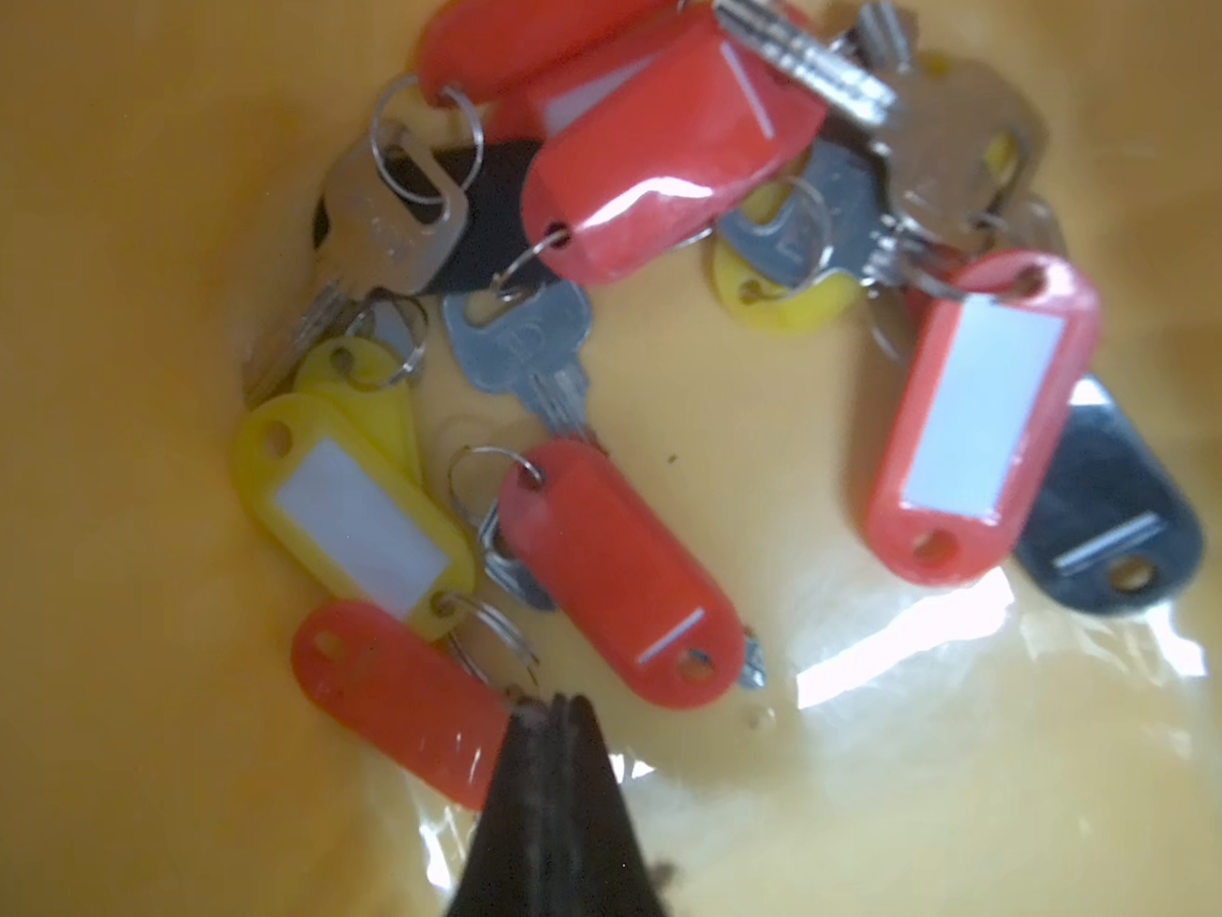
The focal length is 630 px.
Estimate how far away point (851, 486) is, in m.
0.104
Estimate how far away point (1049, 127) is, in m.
0.094
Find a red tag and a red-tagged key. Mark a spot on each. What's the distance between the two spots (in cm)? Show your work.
Red tag: at (600, 551), depth ≈ 10.4 cm
Red-tagged key: at (1006, 348), depth ≈ 8.9 cm
Difference in the image plane ≈ 6.4 cm
Depth difference = 10.4 − 8.9 = 1.5 cm
Distance = √(difference in the image plane² + depth difference²) = √(6.4² + 1.5²) = 6.6 cm
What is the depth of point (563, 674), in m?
0.113
